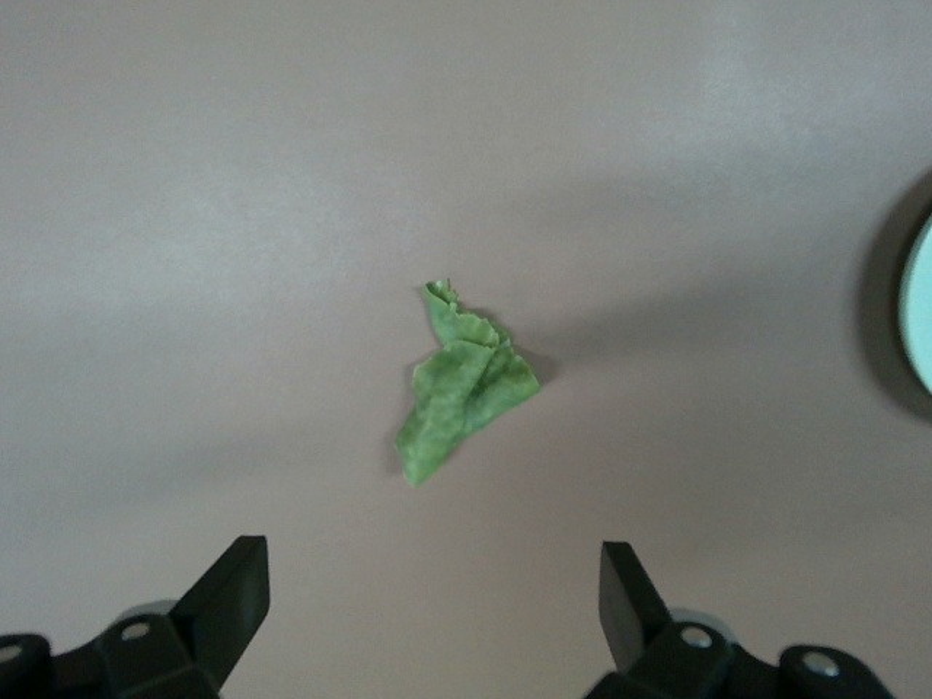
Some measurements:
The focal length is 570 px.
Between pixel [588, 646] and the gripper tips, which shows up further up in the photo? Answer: the gripper tips
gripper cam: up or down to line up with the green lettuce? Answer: up
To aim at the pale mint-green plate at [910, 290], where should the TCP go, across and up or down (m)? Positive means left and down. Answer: (-0.287, -0.086)
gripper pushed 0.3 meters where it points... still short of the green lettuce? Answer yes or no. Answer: no
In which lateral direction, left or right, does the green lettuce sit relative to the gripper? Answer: right
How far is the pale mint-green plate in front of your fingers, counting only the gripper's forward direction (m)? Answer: 0.196
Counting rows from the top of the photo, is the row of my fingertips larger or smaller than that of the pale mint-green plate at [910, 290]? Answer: larger
